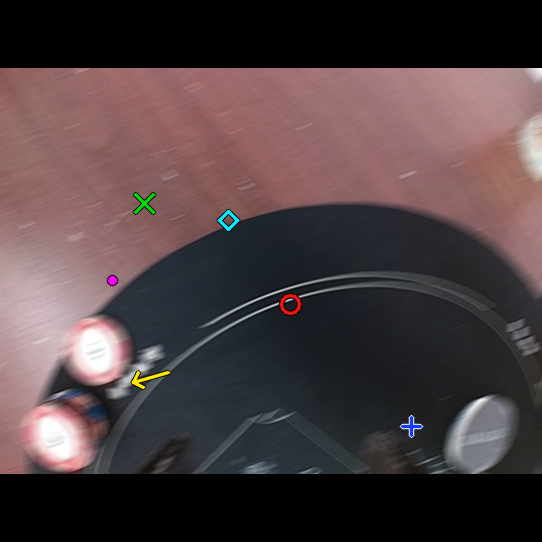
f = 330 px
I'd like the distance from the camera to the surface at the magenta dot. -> Approx. 0.179 m
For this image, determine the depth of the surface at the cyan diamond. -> Approx. 0.192 m
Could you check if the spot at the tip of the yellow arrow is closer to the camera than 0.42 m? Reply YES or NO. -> YES
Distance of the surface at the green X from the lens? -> Approx. 0.187 m
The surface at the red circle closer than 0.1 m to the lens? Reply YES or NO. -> NO
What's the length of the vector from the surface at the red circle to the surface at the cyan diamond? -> Approx. 0.061 m
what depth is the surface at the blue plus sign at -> Approx. 0.192 m
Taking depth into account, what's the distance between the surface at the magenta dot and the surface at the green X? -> Approx. 0.050 m
